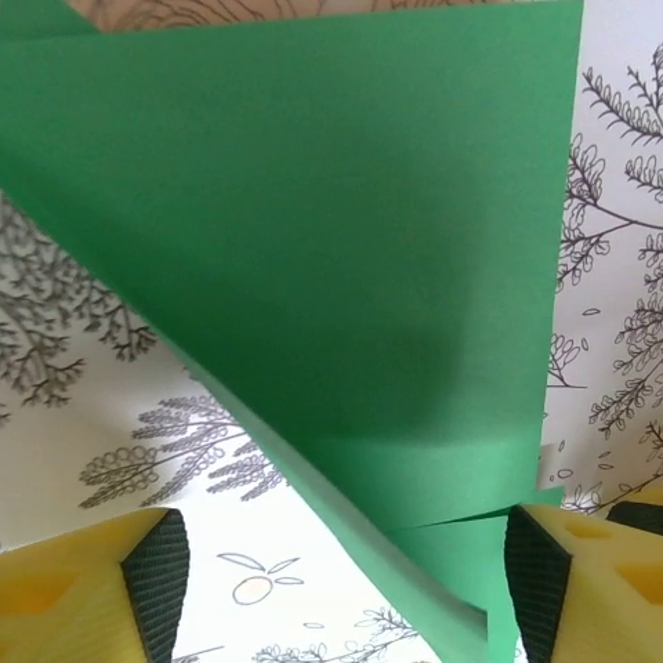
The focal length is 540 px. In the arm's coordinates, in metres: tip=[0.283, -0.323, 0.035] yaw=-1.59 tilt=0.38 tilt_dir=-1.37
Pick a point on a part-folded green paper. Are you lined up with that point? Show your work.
Part-folded green paper: at (321, 199)
Where the gripper would land: (318, 481)
Gap right in the picture ≈ 0.002 m
Gap up in the picture ≈ 0.054 m
Picture right, in the arm's axes = (cos(yaw), sin(yaw)) = (cos(-1.59), sin(-1.59)) = (-0.019, -1.000)
Picture up, in the arm's axes = (-sin(yaw), cos(yaw)) = (1.000, -0.019)
Move = gap right × picture right + gap up × picture up = 0.002 × (-0.019, -1.000) + 0.054 × (1.000, -0.019) = (0.054, -0.003) m
Target = tip + move = (0.283, -0.323) + (0.054, -0.003) = (0.337, -0.326) m
Distance to move = √(0.054² + (-0.003)²) = 0.054 m
Lined up (within 0.02 m)? 0.054 ≥ 0.02, so no
